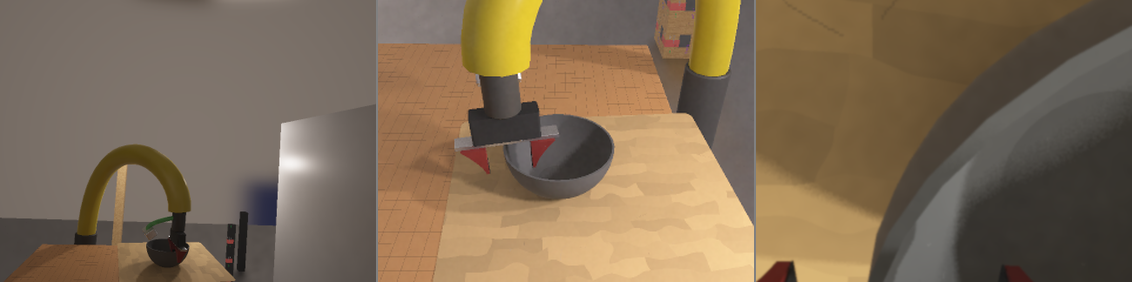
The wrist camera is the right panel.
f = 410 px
[request] What lateral offset separates the bowl at (1071, 195) from the gripper's fingertips, in centimetres? Return JSON. Count left as positive.
[reply] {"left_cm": -6.1}
[request] How far in front of the tool tip does the bowl at (1071, 195) sit along the approach axis, ignoring sideways offset, in centimetres? Return JSON.
[reply] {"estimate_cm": 3.9}
